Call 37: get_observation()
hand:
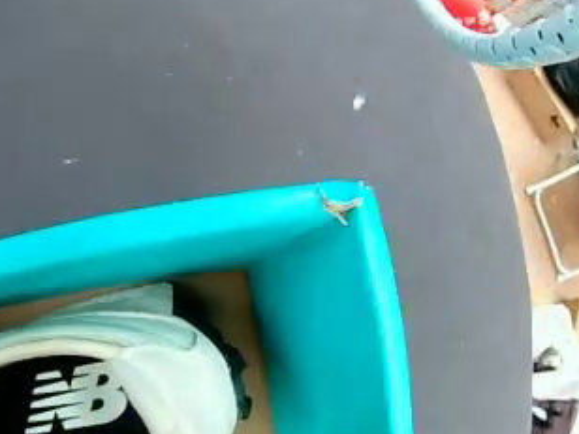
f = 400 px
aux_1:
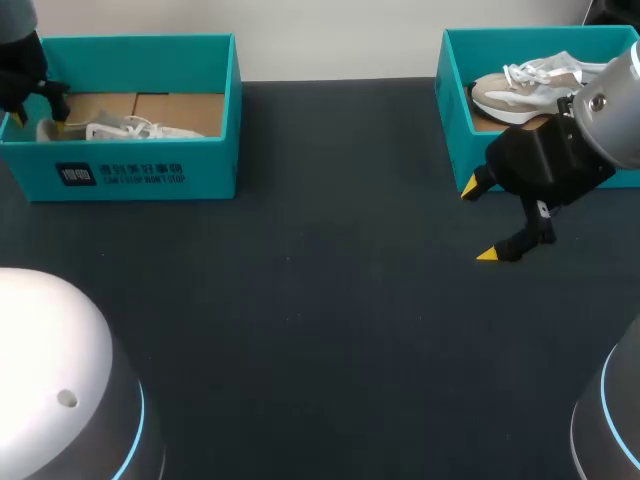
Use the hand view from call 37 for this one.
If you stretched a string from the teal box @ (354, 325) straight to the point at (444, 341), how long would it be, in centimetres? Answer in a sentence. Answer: distance from the teal box @ (354, 325) to the point at (444, 341) is roughly 19.1 cm
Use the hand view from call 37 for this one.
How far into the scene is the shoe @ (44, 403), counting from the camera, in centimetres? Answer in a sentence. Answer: The distance from the camera to the shoe @ (44, 403) is 13.8 cm.
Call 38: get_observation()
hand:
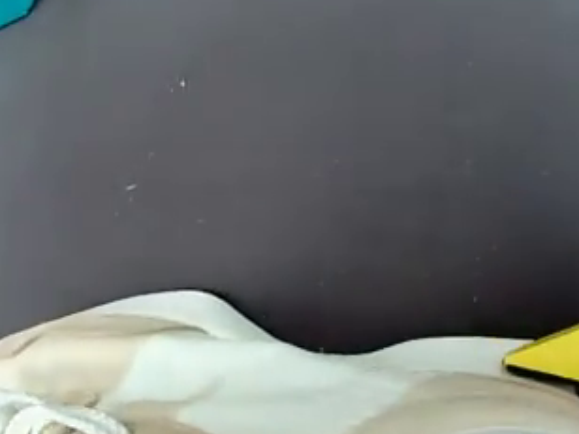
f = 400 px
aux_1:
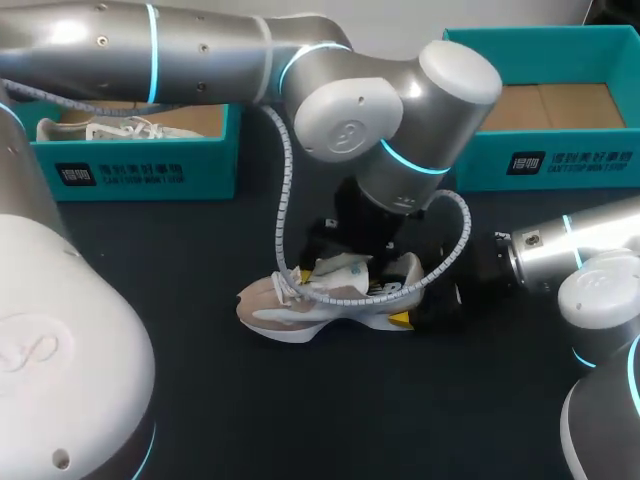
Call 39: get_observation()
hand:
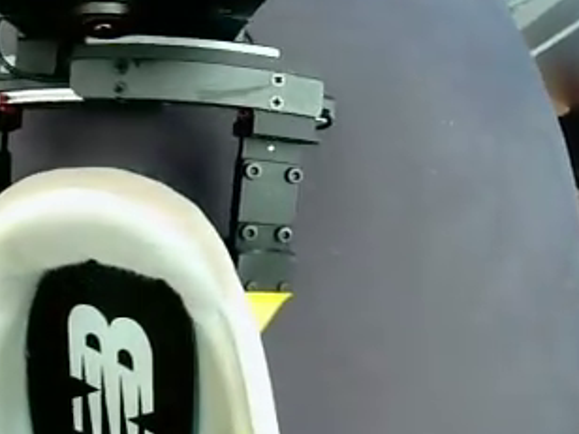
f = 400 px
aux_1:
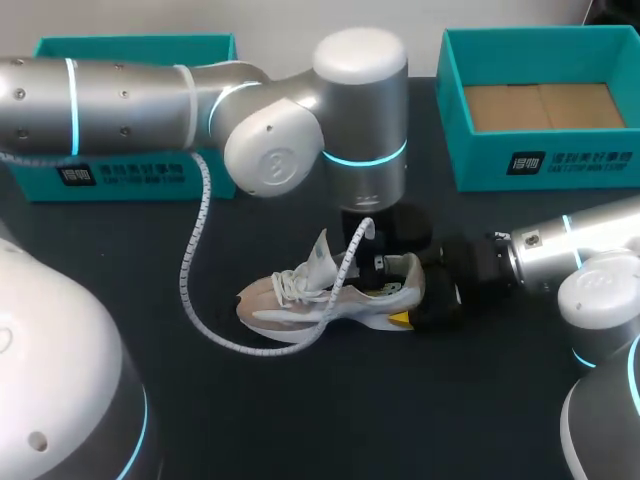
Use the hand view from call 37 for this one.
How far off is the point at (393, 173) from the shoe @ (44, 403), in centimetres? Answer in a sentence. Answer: Taking depth into account, the shoe @ (44, 403) and the point at (393, 173) are 24.6 cm apart.
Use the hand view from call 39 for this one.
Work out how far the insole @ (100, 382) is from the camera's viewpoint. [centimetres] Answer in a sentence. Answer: Along the camera's viewing axis, the insole @ (100, 382) is 11.5 cm out.
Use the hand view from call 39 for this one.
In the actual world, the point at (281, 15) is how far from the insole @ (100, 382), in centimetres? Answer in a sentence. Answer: The insole @ (100, 382) lies at a distance from the point at (281, 15) of about 23.7 cm.
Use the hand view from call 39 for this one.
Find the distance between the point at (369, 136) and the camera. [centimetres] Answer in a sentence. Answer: The depth at the point at (369, 136) is 23.5 cm.
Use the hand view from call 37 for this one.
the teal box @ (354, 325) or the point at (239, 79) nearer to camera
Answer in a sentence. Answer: Comparing the teal box @ (354, 325) and the point at (239, 79), the smaller distance from the camera belongs to the teal box @ (354, 325).
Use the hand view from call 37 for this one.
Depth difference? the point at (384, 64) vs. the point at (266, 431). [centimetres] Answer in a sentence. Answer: Along the viewing axis, the point at (384, 64) lies beyond the point at (266, 431) by 7.4 cm.
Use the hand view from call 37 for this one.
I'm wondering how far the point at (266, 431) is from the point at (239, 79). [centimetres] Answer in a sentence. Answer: Measured point to point, the point at (239, 79) and the point at (266, 431) are 21.5 cm apart.
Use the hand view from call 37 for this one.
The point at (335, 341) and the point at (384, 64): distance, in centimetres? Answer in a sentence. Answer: Going straight from the point at (335, 341) to the point at (384, 64) covers 23.3 cm.
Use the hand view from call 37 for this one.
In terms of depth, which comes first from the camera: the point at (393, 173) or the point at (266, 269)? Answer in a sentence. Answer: Of the point at (393, 173) and the point at (266, 269), the camera is closer to the point at (266, 269).
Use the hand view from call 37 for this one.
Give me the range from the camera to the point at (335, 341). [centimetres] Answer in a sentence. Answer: The distance from the camera to the point at (335, 341) is 11.6 cm.
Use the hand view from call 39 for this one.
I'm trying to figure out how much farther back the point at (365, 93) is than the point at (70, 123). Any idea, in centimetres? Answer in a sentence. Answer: The additional distance from the camera to the point at (365, 93), beyond the point at (70, 123), is 7.1 cm.
